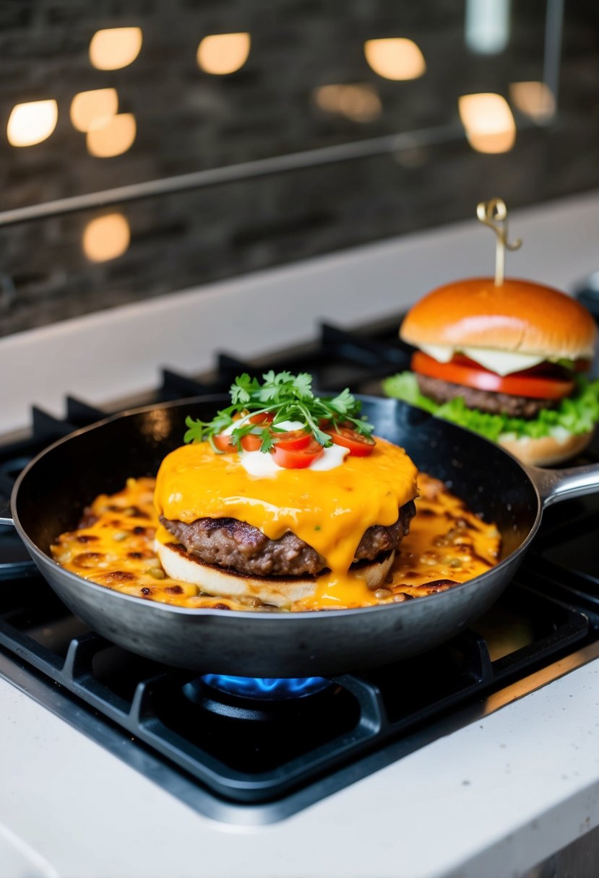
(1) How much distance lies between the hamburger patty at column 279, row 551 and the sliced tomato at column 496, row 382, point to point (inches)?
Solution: About 10.7 in
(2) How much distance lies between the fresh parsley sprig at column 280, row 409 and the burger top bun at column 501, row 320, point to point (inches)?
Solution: About 8.5 in
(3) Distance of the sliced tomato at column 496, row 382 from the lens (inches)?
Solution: About 36.6 in
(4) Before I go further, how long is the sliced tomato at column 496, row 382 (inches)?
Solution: About 3.7 in
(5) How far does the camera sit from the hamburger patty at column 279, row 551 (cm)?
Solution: About 70.0 cm
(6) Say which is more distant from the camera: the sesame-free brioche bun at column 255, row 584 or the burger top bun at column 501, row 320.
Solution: The burger top bun
